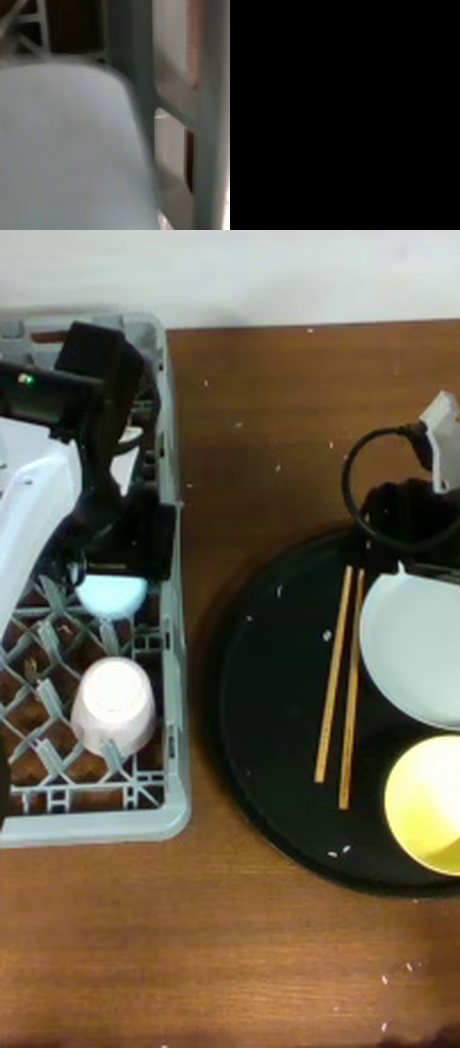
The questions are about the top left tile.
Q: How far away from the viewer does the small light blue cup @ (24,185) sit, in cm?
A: 6.7cm, roughly.
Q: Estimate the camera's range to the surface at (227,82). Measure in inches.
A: Roughly 3.1in.
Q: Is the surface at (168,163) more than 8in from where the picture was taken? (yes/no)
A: no
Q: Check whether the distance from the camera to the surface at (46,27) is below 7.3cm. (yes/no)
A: no
